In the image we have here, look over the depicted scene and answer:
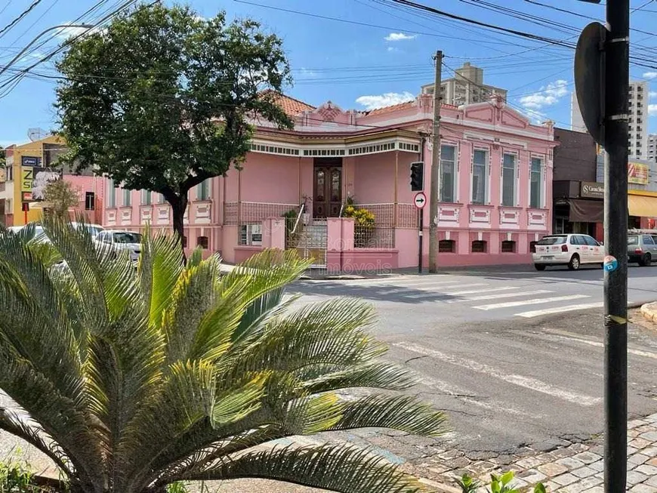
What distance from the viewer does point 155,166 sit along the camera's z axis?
59.2 ft

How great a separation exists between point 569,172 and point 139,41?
23.4 m

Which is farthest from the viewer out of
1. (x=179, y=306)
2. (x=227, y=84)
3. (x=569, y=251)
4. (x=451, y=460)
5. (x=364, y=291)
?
(x=569, y=251)

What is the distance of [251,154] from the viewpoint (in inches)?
993

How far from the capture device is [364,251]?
21.9 meters

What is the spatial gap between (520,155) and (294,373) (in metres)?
26.9

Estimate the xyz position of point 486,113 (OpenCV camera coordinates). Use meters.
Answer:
(7.01, -5.89, 26.53)

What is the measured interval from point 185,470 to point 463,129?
79.3 feet

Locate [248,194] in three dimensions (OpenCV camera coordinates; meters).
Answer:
(-3.40, -2.20, 25.28)

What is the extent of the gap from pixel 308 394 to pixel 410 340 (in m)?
6.17

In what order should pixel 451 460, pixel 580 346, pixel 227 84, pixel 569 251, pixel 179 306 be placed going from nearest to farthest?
1. pixel 179 306
2. pixel 451 460
3. pixel 580 346
4. pixel 227 84
5. pixel 569 251

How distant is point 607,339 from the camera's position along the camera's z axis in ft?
10.5

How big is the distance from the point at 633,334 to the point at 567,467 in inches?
259

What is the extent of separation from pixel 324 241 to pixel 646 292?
34.9 feet

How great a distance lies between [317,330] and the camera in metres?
3.16

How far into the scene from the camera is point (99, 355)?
2.75m

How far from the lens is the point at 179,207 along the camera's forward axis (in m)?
20.3

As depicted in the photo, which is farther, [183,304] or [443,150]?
[443,150]

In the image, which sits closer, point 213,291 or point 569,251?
point 213,291

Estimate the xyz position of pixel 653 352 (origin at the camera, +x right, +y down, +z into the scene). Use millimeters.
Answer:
(4762, 1548, 8766)

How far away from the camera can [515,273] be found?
22.1 meters

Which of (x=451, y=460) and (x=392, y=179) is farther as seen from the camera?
(x=392, y=179)

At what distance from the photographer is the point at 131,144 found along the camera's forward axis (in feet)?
56.4
